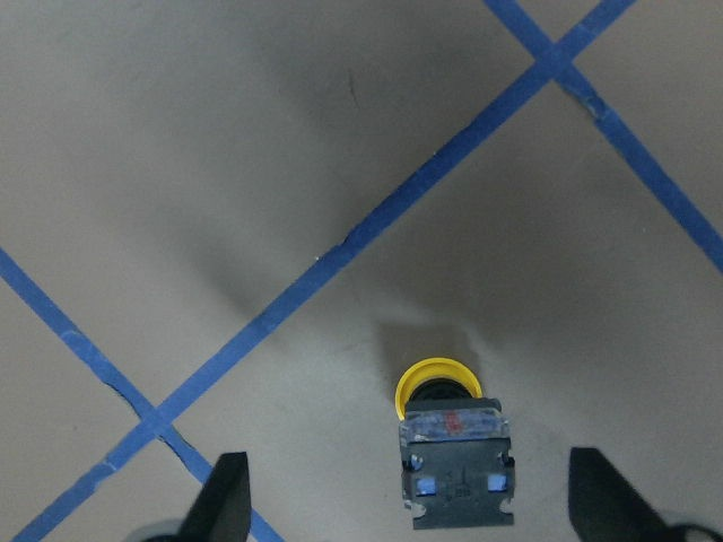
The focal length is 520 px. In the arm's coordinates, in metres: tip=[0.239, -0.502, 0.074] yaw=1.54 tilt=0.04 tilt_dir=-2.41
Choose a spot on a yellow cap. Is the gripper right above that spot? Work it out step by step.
Yellow cap: at (427, 369)
Going straight down, the gripper lands at: (403, 444)
Gap right in the image ≈ 0.013 m
Gap up in the image ≈ 0.007 m
Image right, in the arm's axes = (cos(yaw), sin(yaw)) = (cos(1.54), sin(1.54)) = (0.031, 1.000)
Image up, in the arm's axes = (-sin(yaw), cos(yaw)) = (-1.000, 0.031)
Move = gap right * image right + gap up * image up = 0.013 * (0.031, 1.000) + 0.007 * (-1.000, 0.031) = (-0.007, 0.013) m
New position = tip + move = (0.239, -0.502) + (-0.007, 0.013) = (0.232, -0.489) m
Distance to move = sqrt((-0.007)^2 + 0.013^2) = 0.015 m
Lined up (within 0.02 m)? 0.015 < 0.02, so yes
